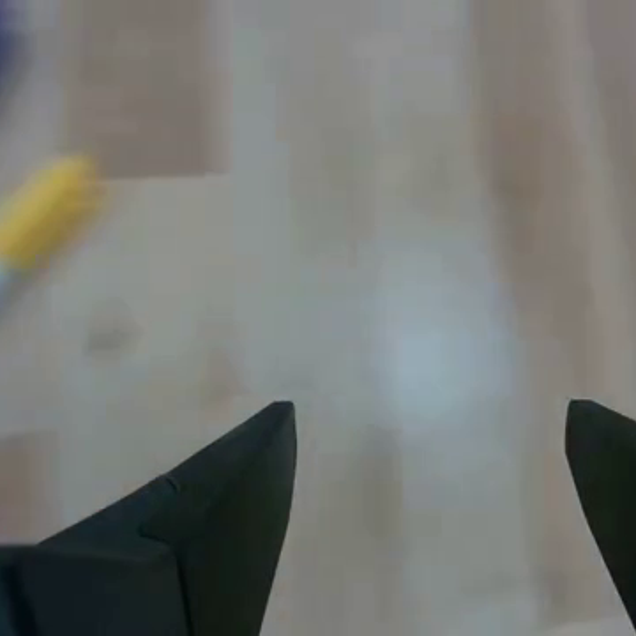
Q: Operator here: in the gripper camera, should I jog up or down to aim at the yellow-capped marker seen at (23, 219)? Reply in plain English.
A: Per the wrist feed, pointing the jaws at the yellow-capped marker needs a move up.
Q: Along the approach direction, how far is the yellow-capped marker past the fingertips in inches? Reply in plain English.
A: To be level with the yellow-capped marker, the gripper must still advance 2.3in.
Q: am i left of the yellow-capped marker
(Y/N)
A: N.
